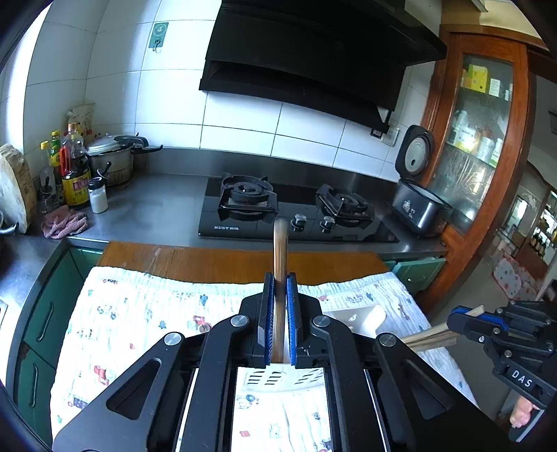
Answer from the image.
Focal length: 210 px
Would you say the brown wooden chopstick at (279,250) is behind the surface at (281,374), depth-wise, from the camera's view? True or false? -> False.
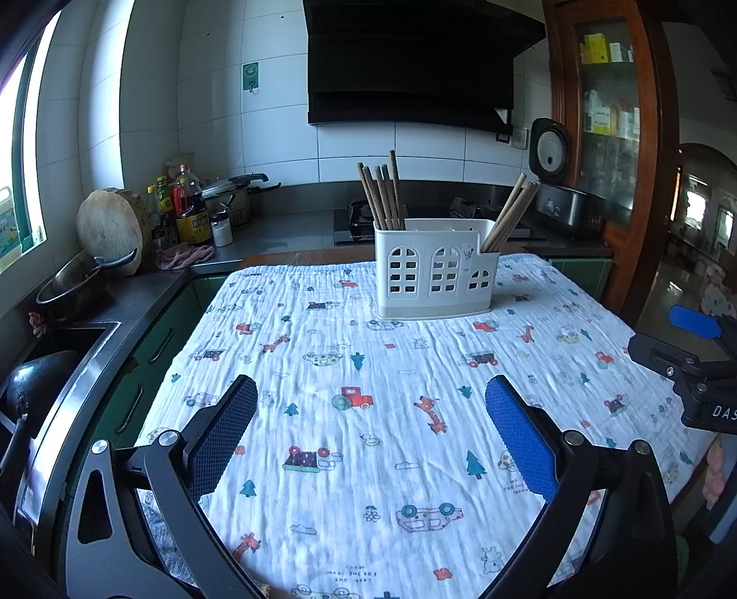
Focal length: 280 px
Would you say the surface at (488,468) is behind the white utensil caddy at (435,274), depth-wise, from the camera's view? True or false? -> False.
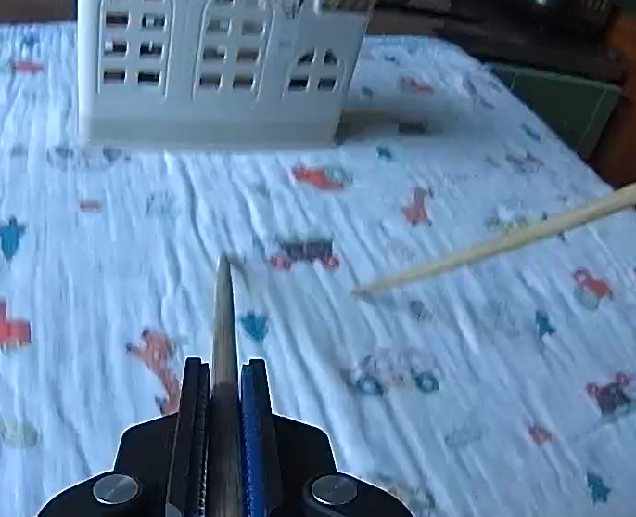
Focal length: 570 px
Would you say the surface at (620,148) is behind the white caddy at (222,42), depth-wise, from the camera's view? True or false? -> True.
